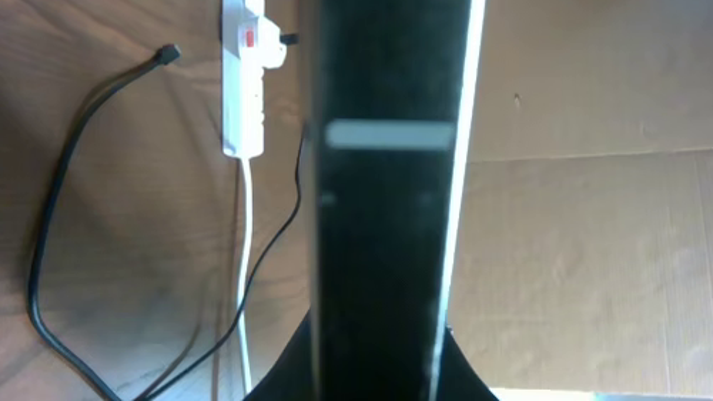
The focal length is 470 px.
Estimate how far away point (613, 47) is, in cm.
82.3
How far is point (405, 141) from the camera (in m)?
0.049
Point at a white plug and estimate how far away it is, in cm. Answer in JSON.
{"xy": [251, 46], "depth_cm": 49.4}
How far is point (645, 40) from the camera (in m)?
0.811
